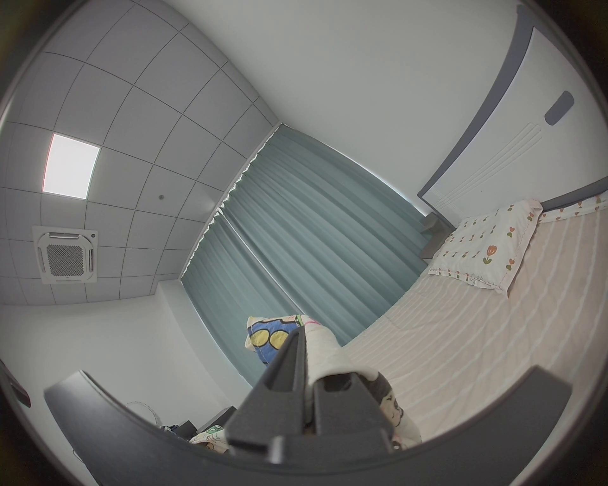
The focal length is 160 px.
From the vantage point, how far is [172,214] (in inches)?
72.26

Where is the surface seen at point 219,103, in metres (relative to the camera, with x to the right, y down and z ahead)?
(-0.916, -1.531, 1.313)

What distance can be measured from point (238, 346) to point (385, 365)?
88.35 inches

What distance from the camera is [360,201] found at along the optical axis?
165.0 centimetres

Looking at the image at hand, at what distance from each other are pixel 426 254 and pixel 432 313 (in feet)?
2.935

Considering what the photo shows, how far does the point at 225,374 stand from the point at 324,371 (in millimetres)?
2969

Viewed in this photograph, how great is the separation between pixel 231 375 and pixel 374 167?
3375 mm

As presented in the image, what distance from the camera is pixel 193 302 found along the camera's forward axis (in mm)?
2548

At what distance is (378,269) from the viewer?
1.530 m

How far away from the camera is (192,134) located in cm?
136.7

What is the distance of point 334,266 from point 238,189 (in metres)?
1.764

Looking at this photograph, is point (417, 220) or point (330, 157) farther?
point (330, 157)

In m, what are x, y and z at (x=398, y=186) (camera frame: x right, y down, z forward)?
(0.898, -0.542, 1.379)

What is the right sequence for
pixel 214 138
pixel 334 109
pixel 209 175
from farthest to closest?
pixel 209 175 → pixel 214 138 → pixel 334 109

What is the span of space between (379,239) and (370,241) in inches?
3.42

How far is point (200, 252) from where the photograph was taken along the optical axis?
2.506 meters

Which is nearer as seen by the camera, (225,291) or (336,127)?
(336,127)

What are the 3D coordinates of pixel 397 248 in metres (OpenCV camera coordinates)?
(0.925, 0.047, 1.481)

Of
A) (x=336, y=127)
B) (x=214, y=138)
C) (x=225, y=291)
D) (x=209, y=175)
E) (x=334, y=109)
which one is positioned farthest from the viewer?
(x=225, y=291)

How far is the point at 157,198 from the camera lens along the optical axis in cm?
152.5

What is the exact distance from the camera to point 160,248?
6.531 ft

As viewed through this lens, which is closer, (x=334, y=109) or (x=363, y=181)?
(x=334, y=109)

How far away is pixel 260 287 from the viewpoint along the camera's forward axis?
2.007 meters
